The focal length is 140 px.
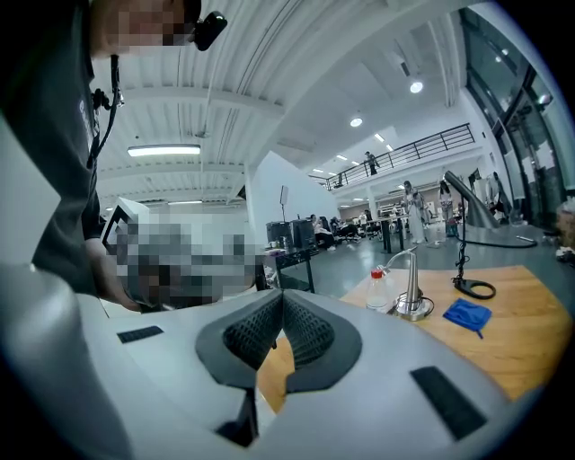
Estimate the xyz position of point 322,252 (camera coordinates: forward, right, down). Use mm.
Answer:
(3720, 982, 698)

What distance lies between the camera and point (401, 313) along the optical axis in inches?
14.36

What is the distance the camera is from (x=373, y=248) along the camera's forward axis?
309.4 centimetres

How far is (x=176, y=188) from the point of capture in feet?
11.325

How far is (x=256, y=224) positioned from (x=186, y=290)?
9.470 ft

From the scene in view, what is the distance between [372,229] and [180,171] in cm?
563.5

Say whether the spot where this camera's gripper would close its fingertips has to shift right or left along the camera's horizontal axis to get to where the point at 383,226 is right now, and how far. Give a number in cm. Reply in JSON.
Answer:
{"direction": "right", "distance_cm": 220.7}

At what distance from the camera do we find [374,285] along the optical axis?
335mm

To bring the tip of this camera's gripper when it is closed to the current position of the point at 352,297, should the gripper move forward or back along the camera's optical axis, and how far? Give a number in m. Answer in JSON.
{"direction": "forward", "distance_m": 0.479}

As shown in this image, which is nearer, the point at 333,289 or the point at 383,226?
the point at 333,289

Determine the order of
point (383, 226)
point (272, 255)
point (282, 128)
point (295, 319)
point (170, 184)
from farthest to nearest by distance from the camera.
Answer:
point (170, 184) > point (383, 226) > point (282, 128) > point (272, 255) > point (295, 319)

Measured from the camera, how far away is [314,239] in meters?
3.635

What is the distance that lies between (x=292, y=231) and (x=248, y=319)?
340.6cm

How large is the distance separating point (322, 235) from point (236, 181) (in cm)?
293.5

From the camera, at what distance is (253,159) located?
2649mm

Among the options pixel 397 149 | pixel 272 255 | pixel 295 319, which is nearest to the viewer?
pixel 295 319

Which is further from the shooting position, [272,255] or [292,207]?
[292,207]

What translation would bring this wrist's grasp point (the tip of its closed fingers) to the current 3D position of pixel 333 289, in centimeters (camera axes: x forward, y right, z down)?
(154.6, 62.2, 77.4)

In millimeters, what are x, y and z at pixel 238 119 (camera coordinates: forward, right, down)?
(1729, -756, -1672)

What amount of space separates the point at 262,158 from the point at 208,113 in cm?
138.8

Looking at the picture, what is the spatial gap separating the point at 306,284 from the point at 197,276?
184.1 cm

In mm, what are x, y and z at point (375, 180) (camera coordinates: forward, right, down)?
(4743, 3569, -1894)

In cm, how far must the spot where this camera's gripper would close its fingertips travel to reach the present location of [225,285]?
6.8

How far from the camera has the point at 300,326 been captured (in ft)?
0.266

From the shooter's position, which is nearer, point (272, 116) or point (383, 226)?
point (272, 116)

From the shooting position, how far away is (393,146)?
4.053 metres

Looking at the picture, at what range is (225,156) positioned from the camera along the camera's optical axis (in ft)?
8.682
